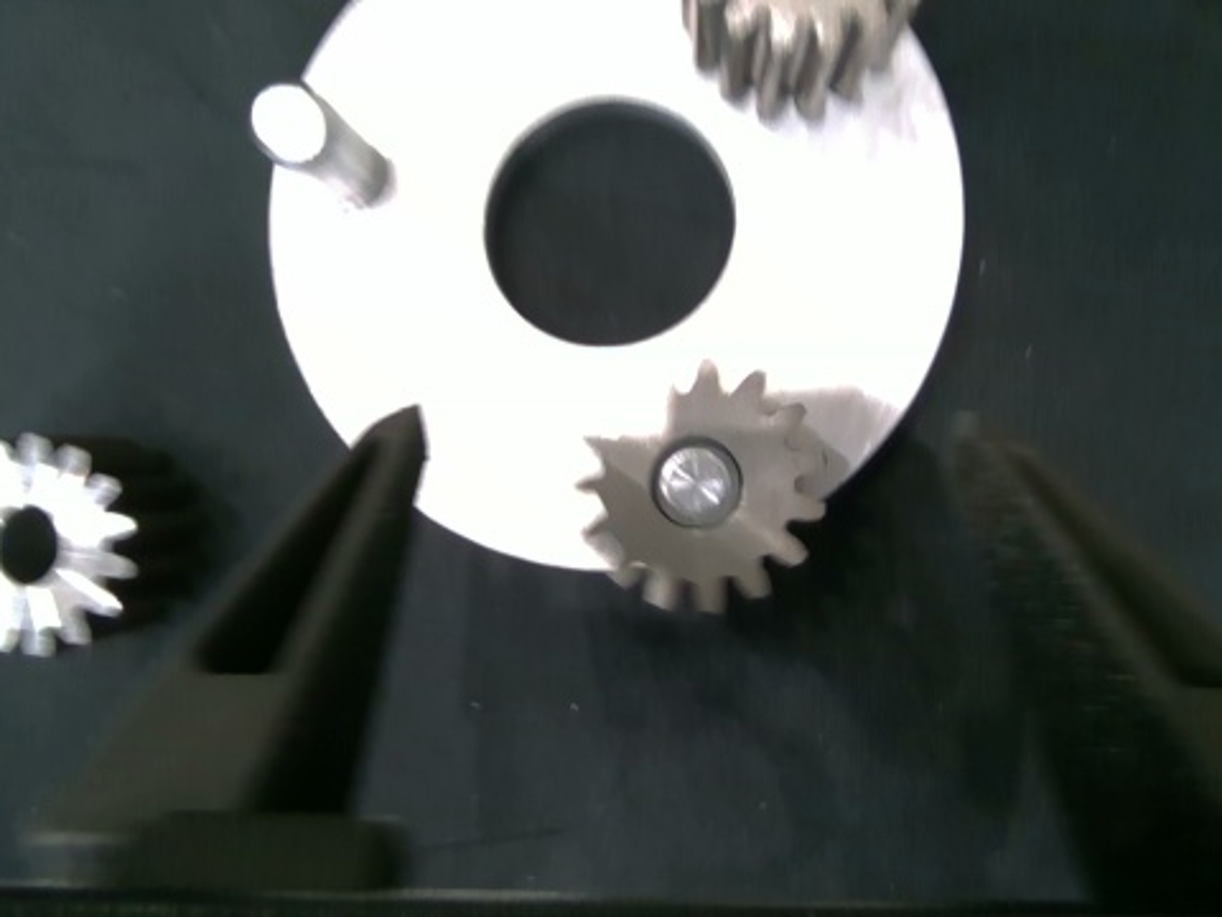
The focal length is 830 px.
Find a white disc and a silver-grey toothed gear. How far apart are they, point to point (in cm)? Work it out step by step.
White disc: at (449, 75), depth ≈ 16.5 cm
Silver-grey toothed gear: at (698, 485), depth ≈ 13.1 cm
Offset in the image plane ≈ 9.4 cm
Depth offset = 16.5 − 13.1 = 3.4 cm
Total distance = √(offset in the image plane² + depth offset²) = √(9.4² + 3.4²) = 10.0 cm
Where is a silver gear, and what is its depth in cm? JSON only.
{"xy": [793, 49], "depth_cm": 13.5}
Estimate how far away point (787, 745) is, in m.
0.17
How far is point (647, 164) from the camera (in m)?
0.17
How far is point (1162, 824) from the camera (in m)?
0.07
